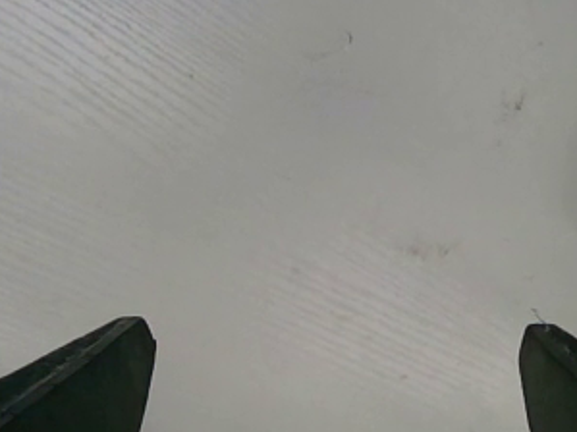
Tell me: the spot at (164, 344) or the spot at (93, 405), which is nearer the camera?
the spot at (93, 405)
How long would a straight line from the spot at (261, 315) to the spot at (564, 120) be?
It comes to 0.186 m.
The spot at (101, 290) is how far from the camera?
I'd estimate 0.302 m.
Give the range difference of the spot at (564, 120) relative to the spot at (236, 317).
0.056 m more distance.
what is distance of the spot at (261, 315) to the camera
Roughly 0.325 m from the viewpoint.
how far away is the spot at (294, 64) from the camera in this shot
0.326 m or so.
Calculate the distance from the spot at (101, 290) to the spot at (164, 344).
That's roughly 0.034 m.
